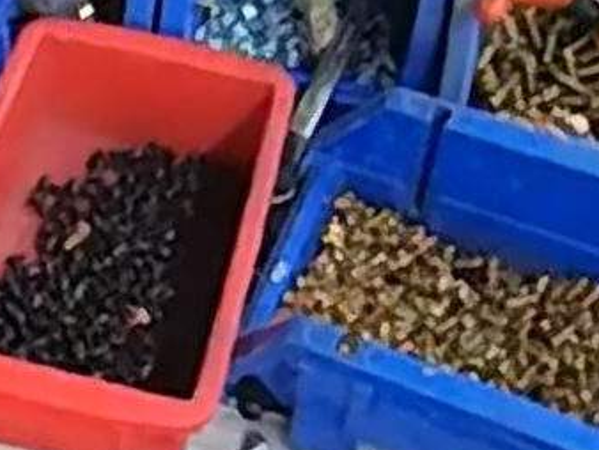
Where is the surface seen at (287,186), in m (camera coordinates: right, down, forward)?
(-0.004, -0.013, 0.458)

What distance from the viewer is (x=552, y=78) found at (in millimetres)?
532

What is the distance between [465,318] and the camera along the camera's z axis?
0.455 m

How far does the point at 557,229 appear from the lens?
17.57 inches

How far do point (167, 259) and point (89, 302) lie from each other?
0.104 feet

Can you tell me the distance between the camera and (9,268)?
1.489ft

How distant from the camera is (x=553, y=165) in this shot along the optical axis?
42.6cm

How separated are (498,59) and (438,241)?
94 mm

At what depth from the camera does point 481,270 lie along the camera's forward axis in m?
0.463

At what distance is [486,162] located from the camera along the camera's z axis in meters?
0.434

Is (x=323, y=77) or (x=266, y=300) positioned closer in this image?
(x=266, y=300)

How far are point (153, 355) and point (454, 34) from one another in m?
0.147

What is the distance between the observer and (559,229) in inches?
17.57

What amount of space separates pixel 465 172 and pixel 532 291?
50 mm

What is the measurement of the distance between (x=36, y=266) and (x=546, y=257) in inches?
6.73

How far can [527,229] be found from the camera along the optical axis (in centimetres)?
45.0

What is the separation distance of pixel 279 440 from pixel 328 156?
0.095 metres

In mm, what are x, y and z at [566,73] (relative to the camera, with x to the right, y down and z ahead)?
(103, -59, 535)

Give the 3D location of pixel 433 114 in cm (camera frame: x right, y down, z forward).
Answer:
(4.2, -3.5, 43.0)
